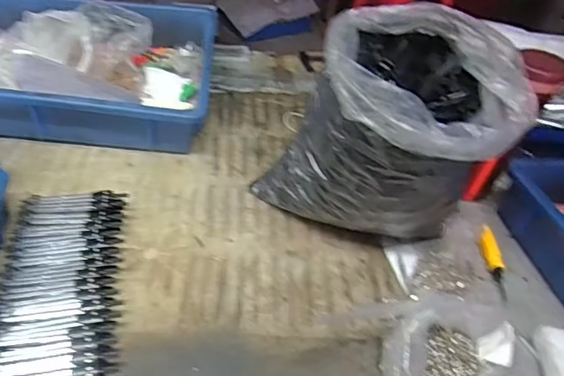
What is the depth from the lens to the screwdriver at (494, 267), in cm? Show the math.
Edge pixels: (480, 231), (506, 299)
Actual size across the view ≈ 8.5 cm
Size in the image = √((506 − 480)² + (299 − 231)²) = 73 px
Focal length ≈ 460 px
Depth = focal length × actual size ÷ size in the image = 460 × 8.5 ÷ 73 = 53.6 cm
